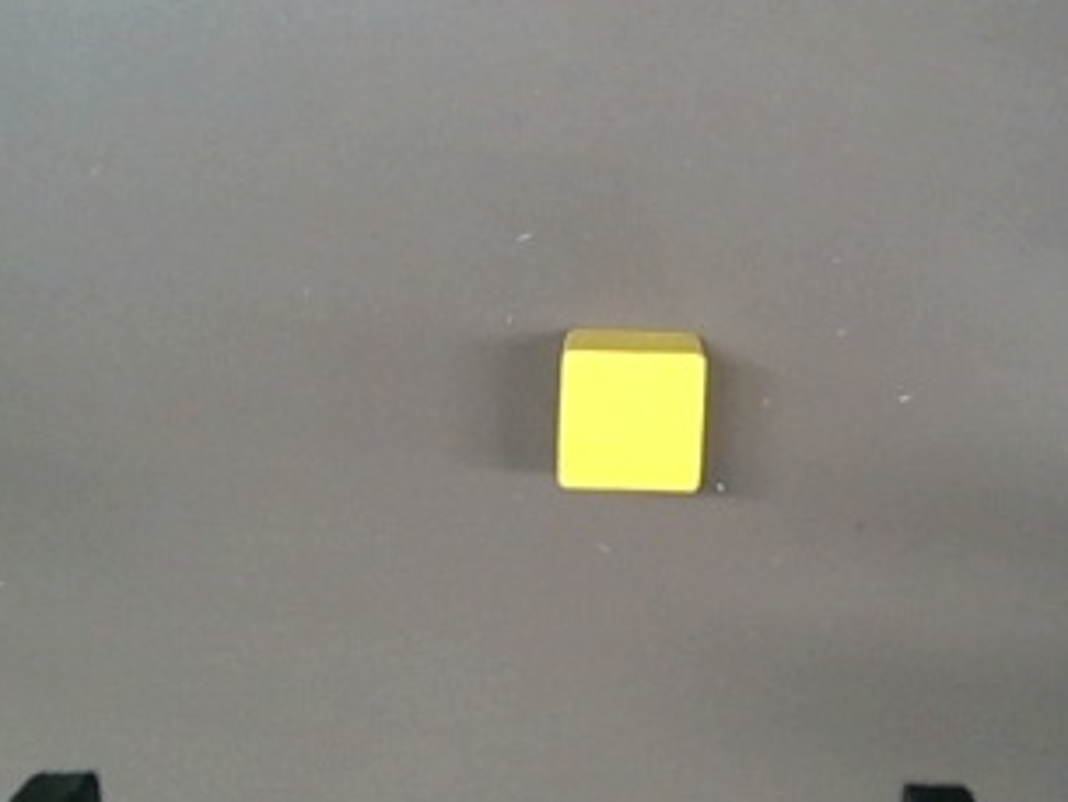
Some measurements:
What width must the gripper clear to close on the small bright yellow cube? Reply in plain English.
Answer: The small bright yellow cube is roughly 4.8 centimeters across.
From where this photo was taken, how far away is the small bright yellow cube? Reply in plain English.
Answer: The small bright yellow cube sits 46.6 centimeters from the camera.
